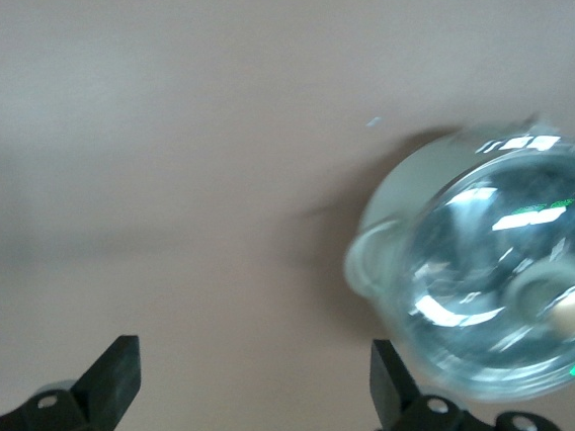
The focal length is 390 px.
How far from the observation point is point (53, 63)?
1.325 feet

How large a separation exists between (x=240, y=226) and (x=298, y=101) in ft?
0.52

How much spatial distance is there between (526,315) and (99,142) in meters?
0.47

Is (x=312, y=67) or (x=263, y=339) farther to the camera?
(x=263, y=339)

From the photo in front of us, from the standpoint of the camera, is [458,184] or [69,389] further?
[458,184]

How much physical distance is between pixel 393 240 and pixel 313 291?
0.17 m

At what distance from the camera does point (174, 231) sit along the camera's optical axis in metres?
0.46

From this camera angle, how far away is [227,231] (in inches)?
18.30

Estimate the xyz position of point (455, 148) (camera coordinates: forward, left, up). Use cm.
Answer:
(38.0, -16.2, 6.5)

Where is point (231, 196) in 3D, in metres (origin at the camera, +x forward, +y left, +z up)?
(0.454, 0.065, 0.022)

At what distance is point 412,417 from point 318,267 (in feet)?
1.26

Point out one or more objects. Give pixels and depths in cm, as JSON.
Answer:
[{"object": "lidded pot", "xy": [489, 279], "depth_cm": 38.0}]

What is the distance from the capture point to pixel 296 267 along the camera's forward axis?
0.48 metres

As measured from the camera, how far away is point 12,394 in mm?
503

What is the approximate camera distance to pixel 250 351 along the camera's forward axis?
0.51 metres

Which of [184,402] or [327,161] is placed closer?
[327,161]

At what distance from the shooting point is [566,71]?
442 millimetres

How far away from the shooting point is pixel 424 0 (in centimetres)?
41.3
